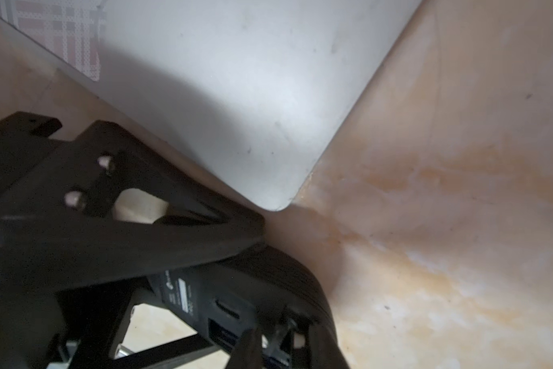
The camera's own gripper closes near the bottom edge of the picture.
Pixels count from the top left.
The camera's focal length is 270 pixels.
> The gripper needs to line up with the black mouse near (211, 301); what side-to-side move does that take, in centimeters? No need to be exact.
3cm left
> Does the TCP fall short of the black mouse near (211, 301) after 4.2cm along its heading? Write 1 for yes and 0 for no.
0
